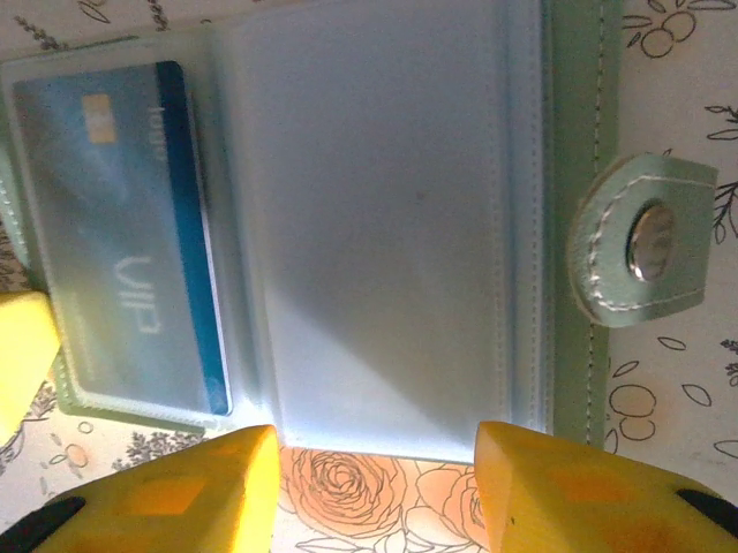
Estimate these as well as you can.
<question>How far does the camera sit from the spot at (300, 125)? Use a full sentence.</question>
<answer>The distance from the camera to the spot at (300, 125) is 9.1 centimetres.</answer>
<question>What's the camera depth reading for the spot at (693, 457)? Use a full sentence.</question>
<answer>The spot at (693, 457) is at a depth of 9.5 centimetres.</answer>
<question>delta depth the spot at (317, 453) vs the spot at (128, 476)? Use a full sentence.</question>
<answer>Behind the spot at (128, 476), at a greater camera distance, sits the spot at (317, 453), by 5.3 centimetres.</answer>
